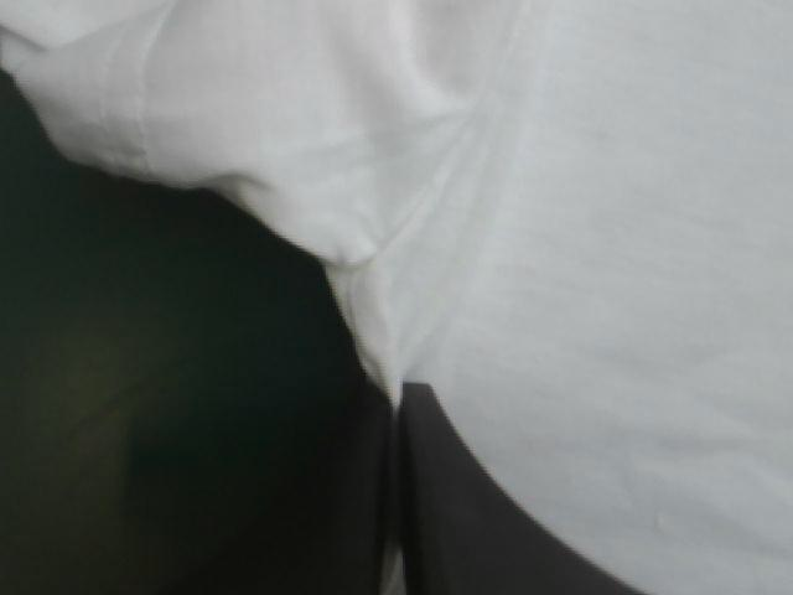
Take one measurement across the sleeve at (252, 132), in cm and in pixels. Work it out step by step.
True span ≈ 8.2 cm
Endpoints: (47, 132), (461, 132)
Apparent span = 461 - 47 = 414 px
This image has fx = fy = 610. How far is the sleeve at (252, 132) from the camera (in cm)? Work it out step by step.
Depth = focal length * true span / apparent span = 610 * 8.2 / 414 = 12.1 cm
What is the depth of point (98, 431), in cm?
12.3
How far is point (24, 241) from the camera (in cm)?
12.2
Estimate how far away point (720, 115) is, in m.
0.133
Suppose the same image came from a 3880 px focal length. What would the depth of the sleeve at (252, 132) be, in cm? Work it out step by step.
Depth = focal length * true span / apparent span = 3880 * 8.2 / 414 = 76.9 cm
